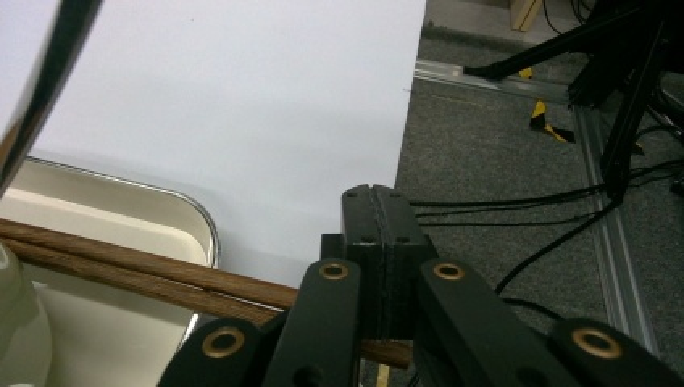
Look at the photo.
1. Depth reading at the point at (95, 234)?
The camera is 14.1 cm from the point at (95, 234).
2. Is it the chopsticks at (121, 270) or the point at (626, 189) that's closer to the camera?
The chopsticks at (121, 270), I think.
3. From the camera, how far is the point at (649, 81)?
That's 84.8 cm.
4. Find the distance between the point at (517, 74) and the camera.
Its depth is about 114.6 cm.
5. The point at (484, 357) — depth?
I'd estimate 5.0 cm.
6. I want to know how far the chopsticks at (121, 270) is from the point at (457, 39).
It comes to 136.7 cm.
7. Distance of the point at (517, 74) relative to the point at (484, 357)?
Around 130.0 cm.
